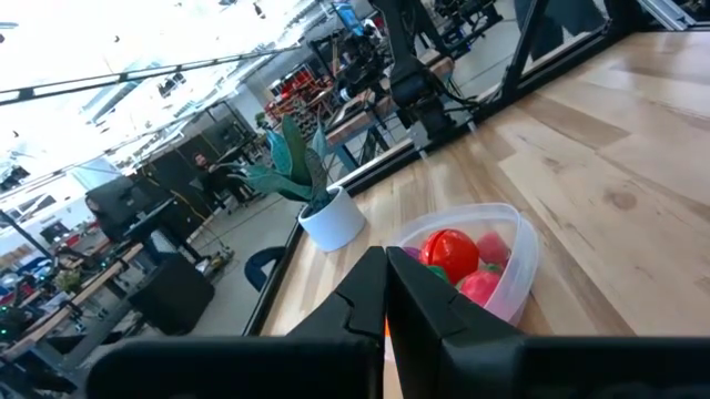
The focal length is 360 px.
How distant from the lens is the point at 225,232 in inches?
186.13

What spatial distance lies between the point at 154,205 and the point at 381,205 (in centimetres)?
410.4

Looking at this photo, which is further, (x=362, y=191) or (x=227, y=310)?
(x=227, y=310)

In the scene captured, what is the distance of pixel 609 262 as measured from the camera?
0.271 metres

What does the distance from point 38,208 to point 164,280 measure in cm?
168.7

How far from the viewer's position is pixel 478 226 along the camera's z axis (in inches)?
13.42

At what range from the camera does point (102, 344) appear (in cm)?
299.1

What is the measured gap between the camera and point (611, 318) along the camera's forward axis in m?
0.235

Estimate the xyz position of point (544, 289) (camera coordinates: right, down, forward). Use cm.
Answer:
(14.9, 7.0, 28.6)

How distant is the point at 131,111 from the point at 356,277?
514.7 centimetres

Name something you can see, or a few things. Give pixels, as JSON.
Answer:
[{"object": "clear tub", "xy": [519, 264]}]

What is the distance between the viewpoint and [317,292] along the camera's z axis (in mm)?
510

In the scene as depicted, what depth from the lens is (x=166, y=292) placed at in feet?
10.676

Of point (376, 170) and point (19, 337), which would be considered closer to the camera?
point (376, 170)

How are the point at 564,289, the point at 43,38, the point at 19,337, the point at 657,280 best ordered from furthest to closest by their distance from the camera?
the point at 43,38 > the point at 19,337 > the point at 564,289 > the point at 657,280

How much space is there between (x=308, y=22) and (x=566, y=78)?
4.847 metres

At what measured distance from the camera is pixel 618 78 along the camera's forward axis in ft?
1.659

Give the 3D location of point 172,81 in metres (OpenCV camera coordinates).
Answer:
(-2.326, -1.527, 4.478)
